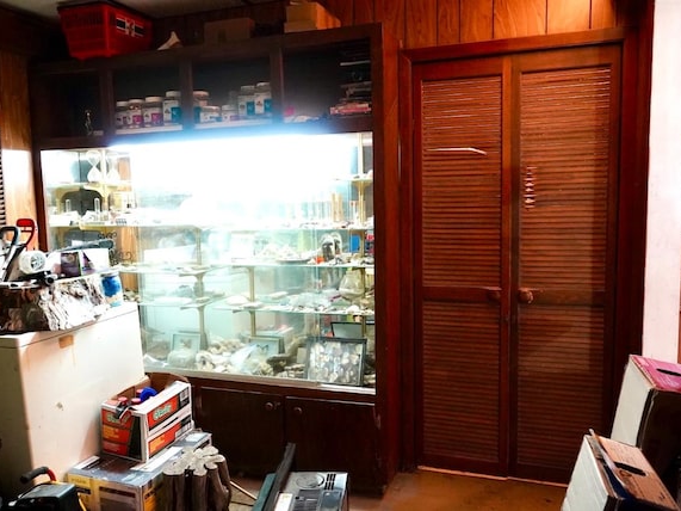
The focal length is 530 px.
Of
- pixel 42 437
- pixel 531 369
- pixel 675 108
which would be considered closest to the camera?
pixel 42 437

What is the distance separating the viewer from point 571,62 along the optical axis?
2.49 m

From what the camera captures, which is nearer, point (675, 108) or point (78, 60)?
point (675, 108)

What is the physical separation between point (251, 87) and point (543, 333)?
1913 mm

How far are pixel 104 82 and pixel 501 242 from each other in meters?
2.23

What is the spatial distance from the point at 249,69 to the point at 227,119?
46 cm

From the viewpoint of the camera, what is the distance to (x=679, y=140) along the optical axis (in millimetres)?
2291

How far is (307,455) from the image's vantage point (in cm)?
263

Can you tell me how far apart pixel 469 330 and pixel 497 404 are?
400 millimetres

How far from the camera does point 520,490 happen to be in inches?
104

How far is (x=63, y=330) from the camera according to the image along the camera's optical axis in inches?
70.5

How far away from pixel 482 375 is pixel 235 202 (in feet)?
5.34

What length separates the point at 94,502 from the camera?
5.76 feet

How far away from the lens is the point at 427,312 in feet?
9.16

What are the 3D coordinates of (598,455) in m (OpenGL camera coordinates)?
(0.70, -0.54, -1.45)

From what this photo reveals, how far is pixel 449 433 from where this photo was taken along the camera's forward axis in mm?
2811

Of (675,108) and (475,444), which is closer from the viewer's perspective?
(675,108)

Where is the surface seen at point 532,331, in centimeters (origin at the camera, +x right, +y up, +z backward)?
(96, -38, -267)

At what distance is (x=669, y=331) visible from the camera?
236 cm

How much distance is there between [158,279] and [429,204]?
1.69 meters

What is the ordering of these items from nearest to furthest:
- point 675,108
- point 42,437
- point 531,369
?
point 42,437, point 675,108, point 531,369

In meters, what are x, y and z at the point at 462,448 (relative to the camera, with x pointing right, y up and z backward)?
(0.64, -1.01, -2.80)

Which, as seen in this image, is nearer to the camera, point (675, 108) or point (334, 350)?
point (675, 108)
